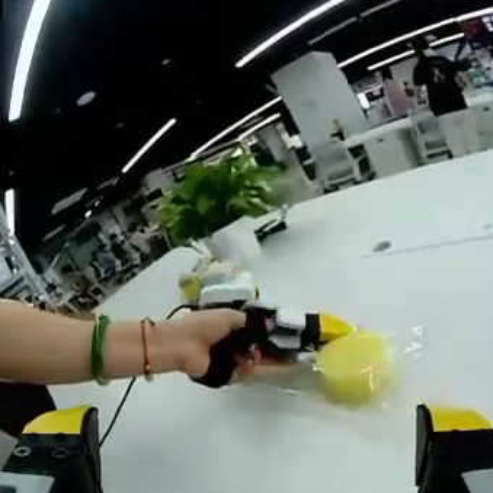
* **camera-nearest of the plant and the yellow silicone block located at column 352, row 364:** The yellow silicone block.
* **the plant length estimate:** 0.366 metres.
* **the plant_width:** 0.174 metres.
